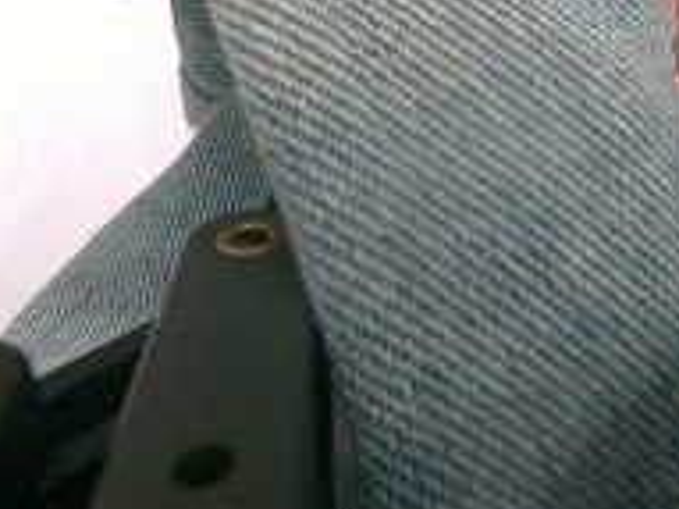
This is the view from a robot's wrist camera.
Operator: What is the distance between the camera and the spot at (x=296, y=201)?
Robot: 0.070 metres
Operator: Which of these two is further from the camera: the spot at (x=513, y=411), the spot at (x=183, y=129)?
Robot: the spot at (x=183, y=129)
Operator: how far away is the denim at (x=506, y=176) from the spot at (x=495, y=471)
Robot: 0.027 metres
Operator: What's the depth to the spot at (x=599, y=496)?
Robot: 0.069 metres
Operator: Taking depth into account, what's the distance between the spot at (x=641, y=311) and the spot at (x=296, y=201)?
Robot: 0.033 metres
